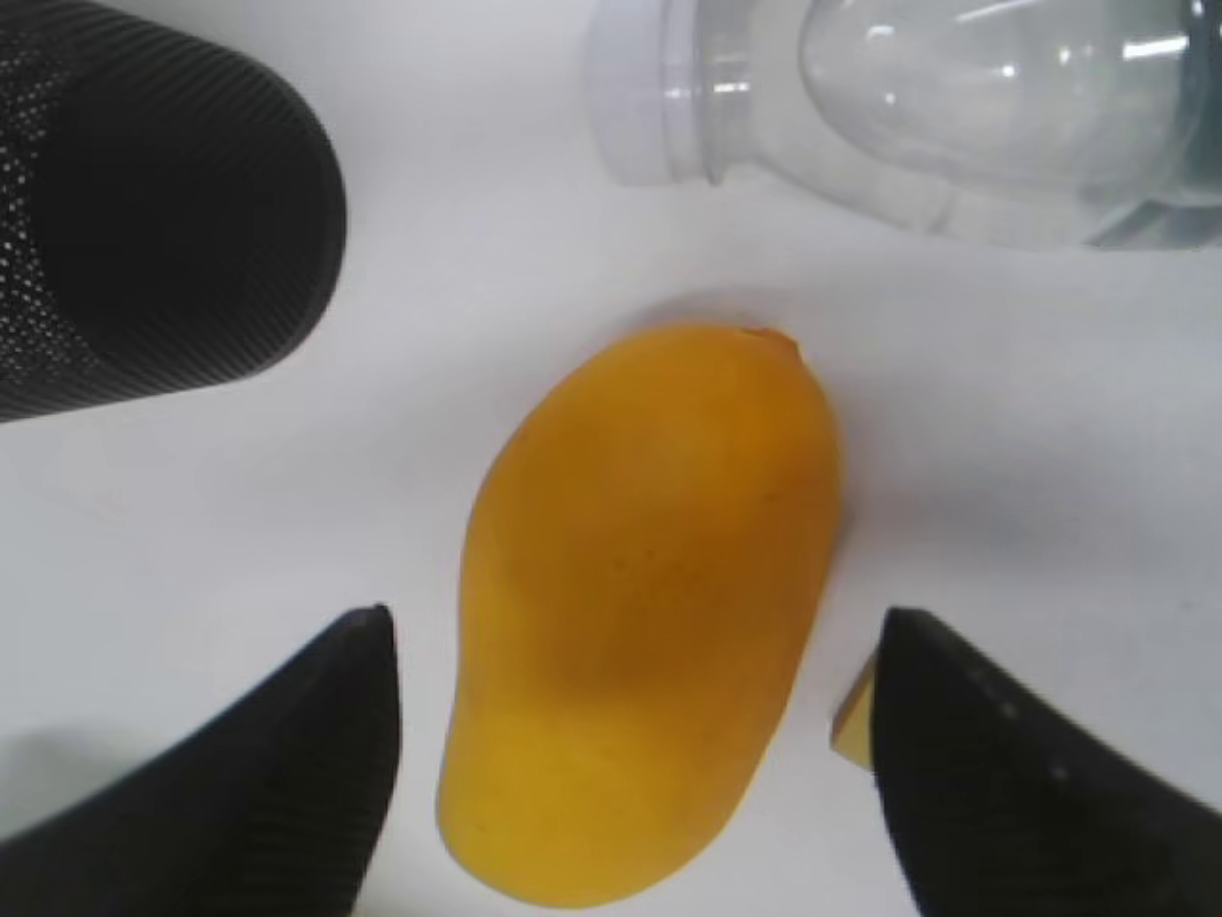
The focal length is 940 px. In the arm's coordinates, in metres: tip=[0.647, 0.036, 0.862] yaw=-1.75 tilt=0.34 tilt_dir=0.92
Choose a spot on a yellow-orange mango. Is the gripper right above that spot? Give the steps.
Yellow-orange mango: at (655, 520)
Going straight down, the gripper lands at: (684, 588)
Gap right in the image: about -0.005 m
Gap up in the image: about 0.010 m
Image right, in the arm's axes = (cos(yaw), sin(yaw)) = (cos(-1.75), sin(-1.75)) = (-0.178, -0.984)
Image up, in the arm's axes = (-sin(yaw), cos(yaw)) = (0.984, -0.178)
Move = gap right * image right + gap up * image up = -0.005 * (-0.178, -0.984) + 0.010 * (0.984, -0.178) = (0.011, 0.003) m
Goal = tip + move = (0.647, 0.036) + (0.011, 0.003) = (0.658, 0.039) m
Distance to move = sqrt(0.011^2 + 0.003^2) = 0.011 m
Lined up (within 0.02 m)? 0.011 < 0.02, so yes
